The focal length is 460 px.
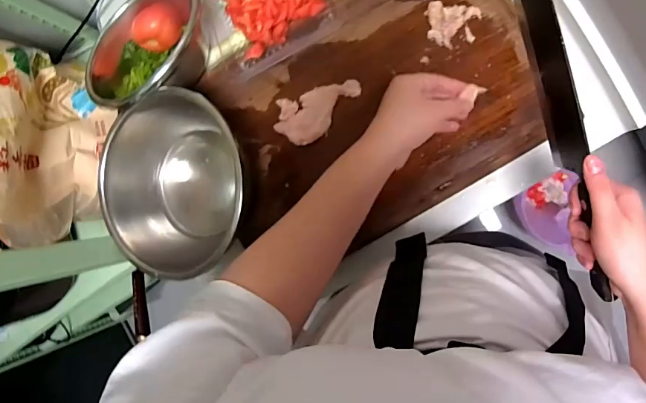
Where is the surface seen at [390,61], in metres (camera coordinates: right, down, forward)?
(0.076, -0.165, 0.516)

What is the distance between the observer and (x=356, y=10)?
1.692 feet

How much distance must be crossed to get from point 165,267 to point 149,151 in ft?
0.448

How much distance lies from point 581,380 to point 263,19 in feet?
1.668

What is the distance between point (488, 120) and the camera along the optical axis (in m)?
0.490

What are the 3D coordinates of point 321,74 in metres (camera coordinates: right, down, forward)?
(-0.005, -0.150, 0.532)

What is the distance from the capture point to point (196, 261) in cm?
49.5

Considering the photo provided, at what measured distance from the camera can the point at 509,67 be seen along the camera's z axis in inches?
19.07

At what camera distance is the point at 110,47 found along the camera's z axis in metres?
0.556

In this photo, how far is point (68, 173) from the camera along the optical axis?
0.545 meters

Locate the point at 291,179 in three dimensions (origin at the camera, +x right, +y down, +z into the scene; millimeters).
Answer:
(-38, -26, 550)

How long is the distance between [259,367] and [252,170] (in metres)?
0.331

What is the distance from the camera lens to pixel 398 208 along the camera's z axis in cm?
51.8

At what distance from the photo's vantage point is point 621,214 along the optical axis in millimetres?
297

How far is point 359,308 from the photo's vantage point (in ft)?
1.327
